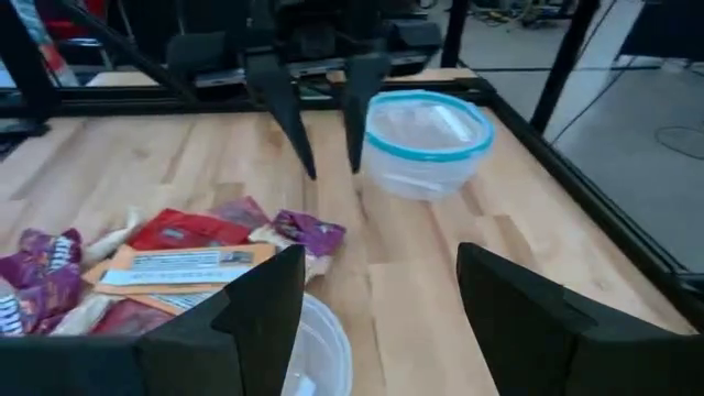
**Question:** Suppose the red packet located at (177, 230) and the purple packet located at (314, 232) trade spots. Would the red packet located at (177, 230) then be the one farther left in the image?
**Answer:** No.

**Question:** If I drag the red packet located at (177, 230) straight toward the purple packet located at (314, 232), which way does it move in the image, right or left?
**Answer:** Right.

